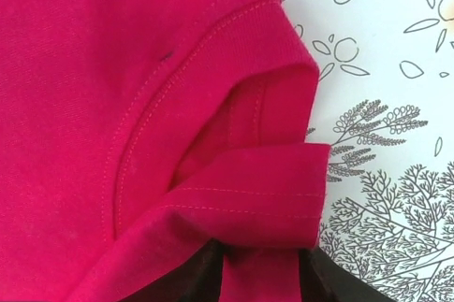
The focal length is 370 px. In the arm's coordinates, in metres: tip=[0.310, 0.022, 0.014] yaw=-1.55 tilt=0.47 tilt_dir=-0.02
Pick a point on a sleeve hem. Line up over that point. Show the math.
Sleeve hem: at (254, 189)
Spot straight below the gripper: (259, 243)
Error right in the image ≈ -0.002 m
Error up in the image ≈ 0.030 m
Image right, in the arm's axes = (cos(yaw), sin(yaw)) = (cos(-1.55), sin(-1.55)) = (0.021, -1.000)
Image up, in the arm's axes = (-sin(yaw), cos(yaw)) = (1.000, 0.021)
Move = error right * image right + error up * image up = -0.002 * (0.021, -1.000) + 0.030 * (1.000, 0.021) = (0.030, 0.003) m
Goal = tip + move = (0.310, 0.022) + (0.030, 0.003) = (0.340, 0.025) m
Length of the move = sqrt(0.030^2 + 0.003^2) = 0.030 m
Lined up to begin with (within 0.02 m)? 0.030 >= 0.02, so no
